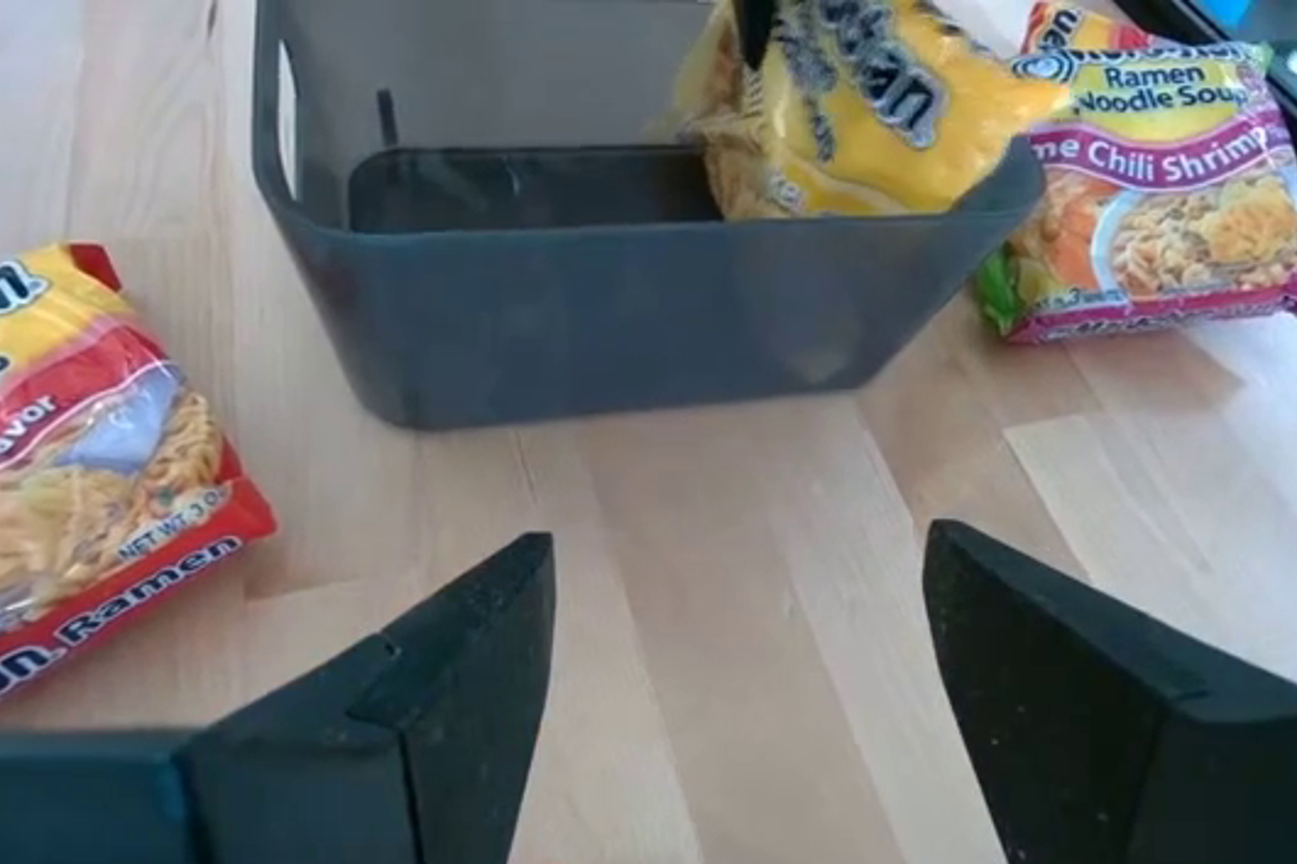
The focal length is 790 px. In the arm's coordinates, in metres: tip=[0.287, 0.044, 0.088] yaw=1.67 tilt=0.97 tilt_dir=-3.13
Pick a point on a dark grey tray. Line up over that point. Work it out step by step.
Dark grey tray: at (542, 290)
Going straight down, the gripper lands at: (648, 748)
Error right in the image ~ -0.033 m
Error up in the image ~ 0.086 m
Image right, in the arm's axes = (cos(yaw), sin(yaw)) = (cos(1.67), sin(1.67)) = (-0.099, 0.995)
Image up, in the arm's axes = (-sin(yaw), cos(yaw)) = (-0.995, -0.099)
Move = error right * image right + error up * image up = -0.033 * (-0.099, 0.995) + 0.086 * (-0.995, -0.099) = (-0.082, -0.041) m
New position = tip + move = (0.287, 0.044) + (-0.082, -0.041) = (0.205, 0.003) m
Length of the move = sqrt((-0.082)**2 + (-0.041)**2) = 0.092 m
Already lined up (within 0.02 m)? 0.092 >= 0.02, so no
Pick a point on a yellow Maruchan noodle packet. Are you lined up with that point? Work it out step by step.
Yellow Maruchan noodle packet: at (872, 121)
Going straight down, the gripper lands at: (648, 748)
Error right in the image ~ 0.049 m
Error up in the image ~ 0.140 m
Image right, in the arm's axes = (cos(yaw), sin(yaw)) = (cos(1.67), sin(1.67)) = (-0.099, 0.995)
Image up, in the arm's axes = (-sin(yaw), cos(yaw)) = (-0.995, -0.099)
Move = error right * image right + error up * image up = 0.049 * (-0.099, 0.995) + 0.140 * (-0.995, -0.099) = (-0.144, 0.035) m
New position = tip + move = (0.287, 0.044) + (-0.144, 0.035) = (0.143, 0.079) m
Length of the move = sqrt((-0.144)**2 + 0.035**2) = 0.148 m
Lined up (within 0.02 m)? 0.148 >= 0.02, so no
